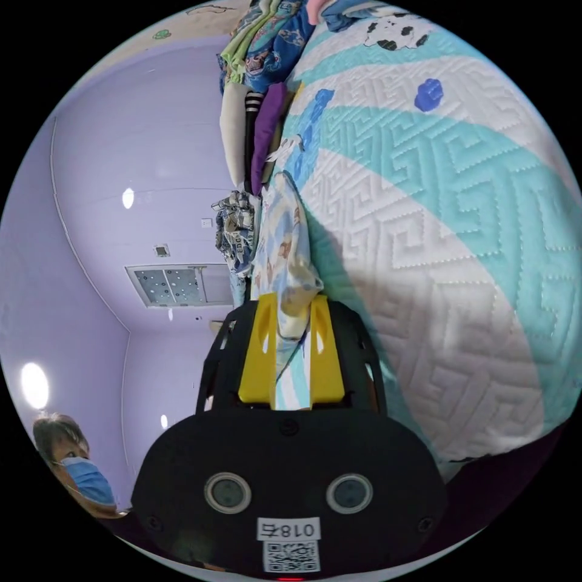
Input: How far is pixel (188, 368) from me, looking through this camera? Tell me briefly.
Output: Roughly 89.8 in.
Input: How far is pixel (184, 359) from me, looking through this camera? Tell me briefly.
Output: Roughly 91.9 in.
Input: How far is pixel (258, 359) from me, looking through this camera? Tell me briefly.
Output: Roughly 2.9 in.
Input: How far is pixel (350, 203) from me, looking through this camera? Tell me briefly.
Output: Roughly 5.1 in.
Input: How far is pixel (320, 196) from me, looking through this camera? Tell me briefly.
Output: Roughly 7.0 in.
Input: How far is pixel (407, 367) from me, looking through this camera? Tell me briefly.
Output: Roughly 3.1 in.
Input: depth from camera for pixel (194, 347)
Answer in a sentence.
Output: I'd estimate 98.5 in.
